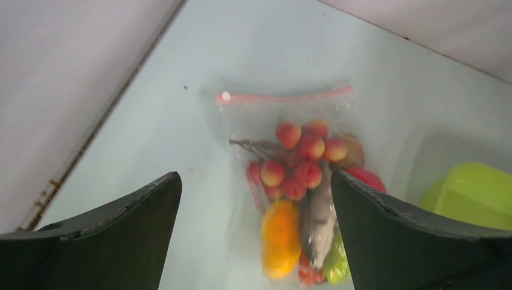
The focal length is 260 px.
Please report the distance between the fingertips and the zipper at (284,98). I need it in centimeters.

37.3

